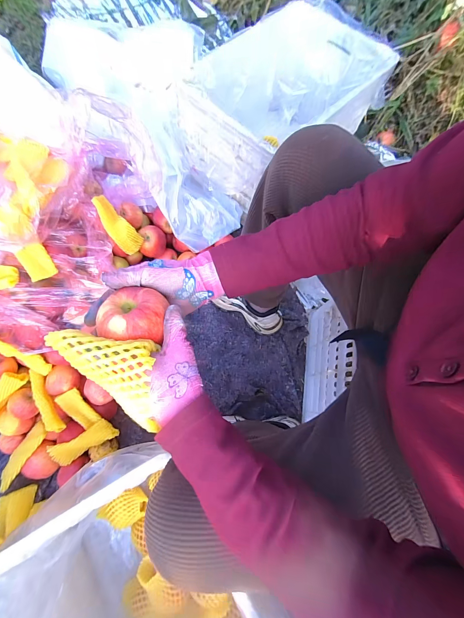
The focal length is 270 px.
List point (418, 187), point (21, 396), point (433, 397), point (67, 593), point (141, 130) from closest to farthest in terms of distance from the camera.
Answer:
point (433, 397)
point (418, 187)
point (67, 593)
point (21, 396)
point (141, 130)

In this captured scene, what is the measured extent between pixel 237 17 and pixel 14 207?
4.099 feet

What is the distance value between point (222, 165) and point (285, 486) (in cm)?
74.3

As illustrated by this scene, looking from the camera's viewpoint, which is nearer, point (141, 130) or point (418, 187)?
point (418, 187)

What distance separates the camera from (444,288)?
0.667 feet

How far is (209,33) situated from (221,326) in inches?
47.40

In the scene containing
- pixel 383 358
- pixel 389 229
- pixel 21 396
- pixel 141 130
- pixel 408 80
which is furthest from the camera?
pixel 408 80

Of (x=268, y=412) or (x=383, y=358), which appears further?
(x=268, y=412)

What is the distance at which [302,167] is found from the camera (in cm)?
40.1

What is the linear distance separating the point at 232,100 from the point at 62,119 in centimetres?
48.6

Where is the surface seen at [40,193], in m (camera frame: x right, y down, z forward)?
(-0.380, -0.224, 0.506)

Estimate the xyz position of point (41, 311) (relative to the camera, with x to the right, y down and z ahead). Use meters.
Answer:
(-0.407, 0.008, 0.530)

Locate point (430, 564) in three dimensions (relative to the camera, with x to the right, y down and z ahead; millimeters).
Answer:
(141, 186, 196)

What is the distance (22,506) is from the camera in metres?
0.533

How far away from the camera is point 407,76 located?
915 millimetres

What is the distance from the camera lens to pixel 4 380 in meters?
0.534

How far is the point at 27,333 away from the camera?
521mm

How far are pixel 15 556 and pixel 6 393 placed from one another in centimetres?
32.4

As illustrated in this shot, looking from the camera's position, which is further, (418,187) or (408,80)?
(408,80)

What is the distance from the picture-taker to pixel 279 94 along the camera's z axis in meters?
0.908

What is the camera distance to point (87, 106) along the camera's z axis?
531 millimetres

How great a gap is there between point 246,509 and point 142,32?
1202 mm

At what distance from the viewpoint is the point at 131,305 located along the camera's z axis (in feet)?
0.897
